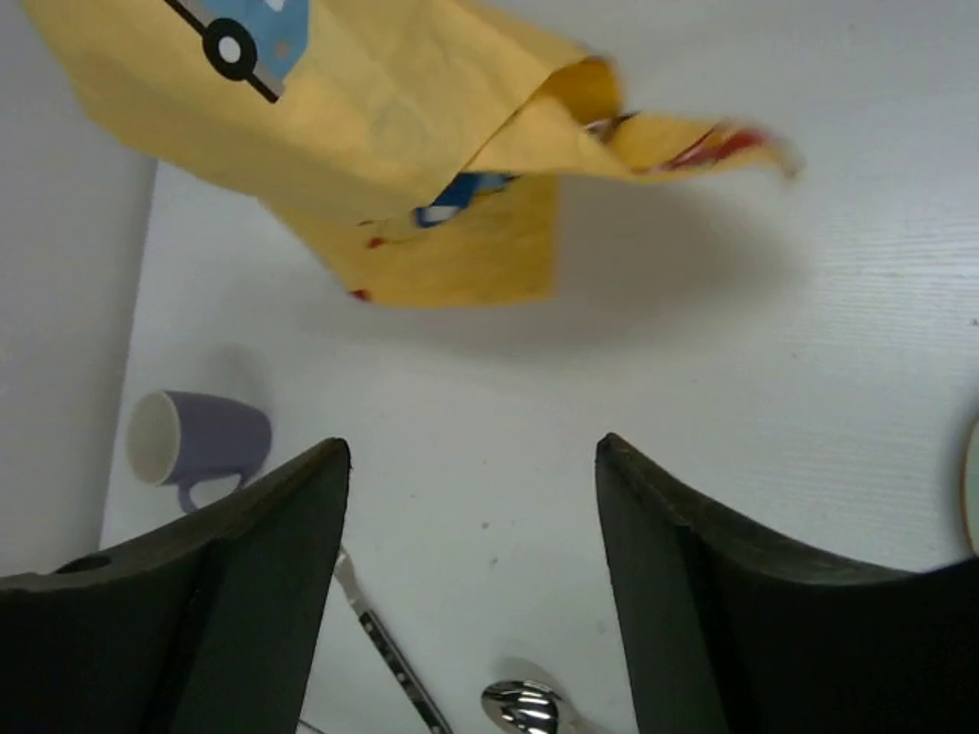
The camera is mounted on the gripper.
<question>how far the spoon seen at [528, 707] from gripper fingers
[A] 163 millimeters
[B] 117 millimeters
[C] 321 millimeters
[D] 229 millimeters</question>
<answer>C</answer>
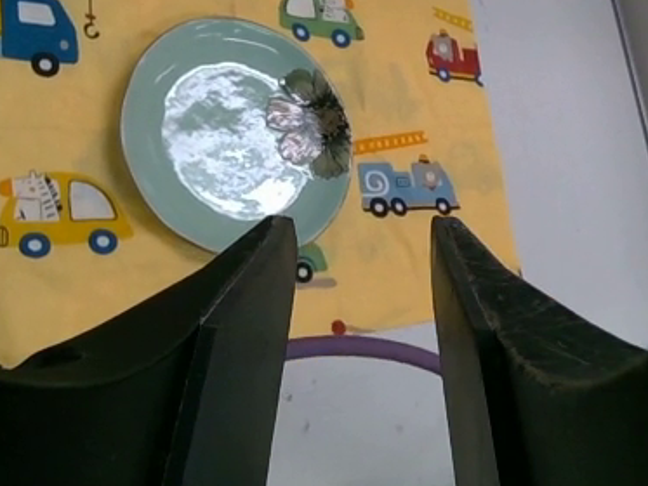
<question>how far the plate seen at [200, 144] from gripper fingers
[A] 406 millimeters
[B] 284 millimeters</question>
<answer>A</answer>
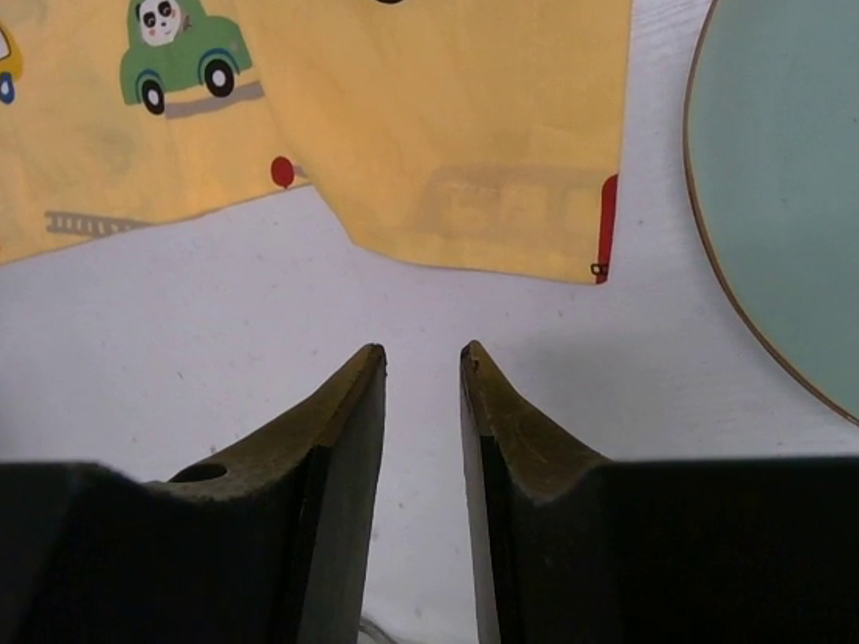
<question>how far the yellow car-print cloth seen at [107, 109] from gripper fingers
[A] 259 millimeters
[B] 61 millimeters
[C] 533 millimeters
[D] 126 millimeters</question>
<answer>A</answer>
